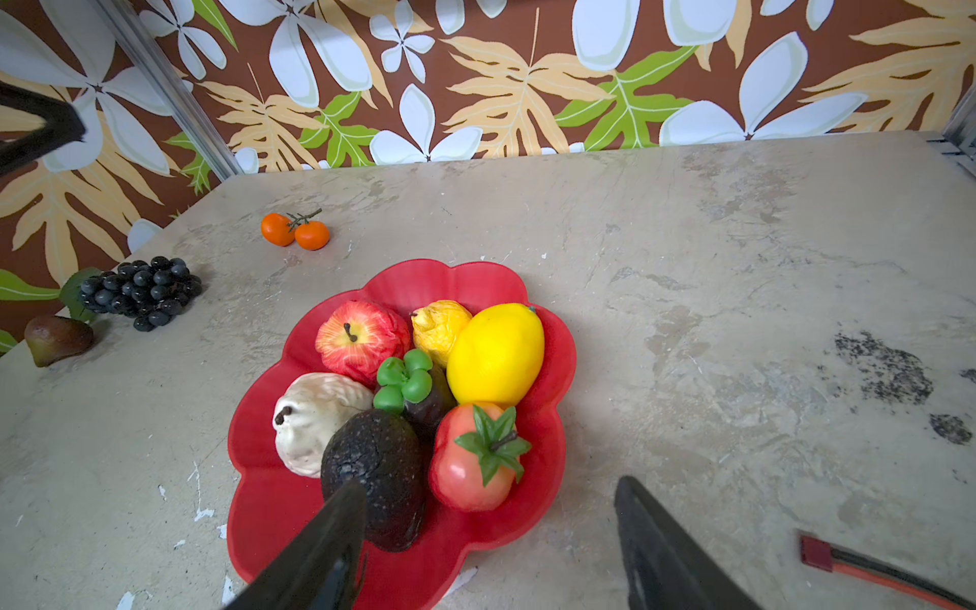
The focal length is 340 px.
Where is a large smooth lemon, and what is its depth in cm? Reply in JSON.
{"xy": [499, 346], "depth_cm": 23.1}
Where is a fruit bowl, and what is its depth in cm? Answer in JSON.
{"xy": [276, 502], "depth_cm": 22.4}
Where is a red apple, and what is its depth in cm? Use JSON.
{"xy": [364, 333], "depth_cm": 26.2}
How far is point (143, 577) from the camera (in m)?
0.245
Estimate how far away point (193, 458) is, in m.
0.301
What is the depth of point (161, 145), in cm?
65.3
